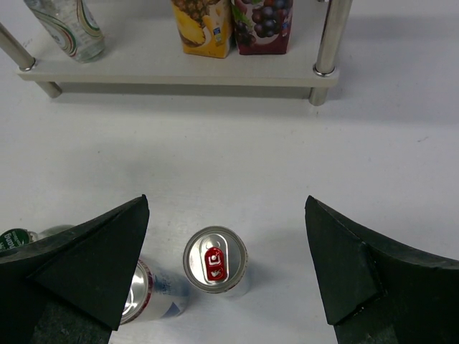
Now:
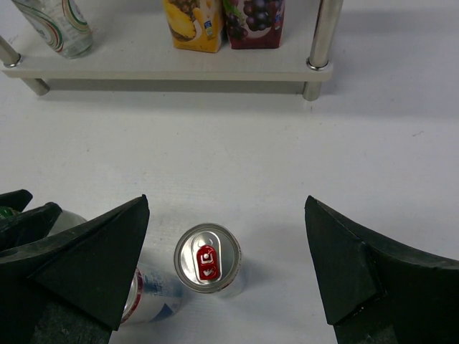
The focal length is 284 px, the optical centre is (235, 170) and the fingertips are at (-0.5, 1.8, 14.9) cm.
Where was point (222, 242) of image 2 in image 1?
[229, 244]
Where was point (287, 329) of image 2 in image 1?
[291, 330]
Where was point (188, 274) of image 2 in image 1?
[196, 275]
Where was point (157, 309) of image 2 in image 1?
[165, 307]
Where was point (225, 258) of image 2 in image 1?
[232, 260]
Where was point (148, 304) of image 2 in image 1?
[157, 302]
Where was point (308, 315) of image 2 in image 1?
[312, 317]
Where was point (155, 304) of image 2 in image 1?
[163, 303]
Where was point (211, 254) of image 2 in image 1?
[219, 256]
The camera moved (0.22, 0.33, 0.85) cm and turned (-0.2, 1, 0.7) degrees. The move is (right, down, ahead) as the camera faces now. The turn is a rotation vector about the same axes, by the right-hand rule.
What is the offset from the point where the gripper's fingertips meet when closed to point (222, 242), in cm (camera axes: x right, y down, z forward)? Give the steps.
Match in image 1: (229, 244)
Lens distortion: small
Corrected for the turn = (229, 244) rotated by (0.2, -1, -0.7) degrees = (225, 243)
Disparity in x = 225 - 222 = 3 px, too small to triangulate
Depth by eye ~ 21.8 cm
Right of the camera = (x - centre x) * depth / focal length = (222 - 235) * 21.8 / 284 = -1.0 cm
Down from the camera = (y - centre y) * depth / focal length = (242 - 170) * 21.8 / 284 = 5.5 cm
From the fingertips = (right, down, depth) - fingertips = (-1.0, 5.5, 21.8) - (-0.5, 1.8, 14.9) = (-0.5, 3.7, 6.9) cm
Between the fingers? no
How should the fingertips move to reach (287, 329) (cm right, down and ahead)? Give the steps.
Match in image 1: (291, 330)
Lens distortion: small
Corrected for the turn = (291, 330) rotated by (0.2, -1, -0.7) degrees = (288, 328)
Disparity in x = 288 - 287 = 1 px, too small to triangulate
Depth by eye ~ 30.4 cm
Right of the camera ~ 5.7 cm
Down from the camera ~ 17.2 cm
From the fingertips = (right, down, depth) - fingertips = (5.7, 17.2, 30.4) - (-0.5, 1.8, 14.9) = (6.2, 15.4, 15.5) cm
Between the fingers? no
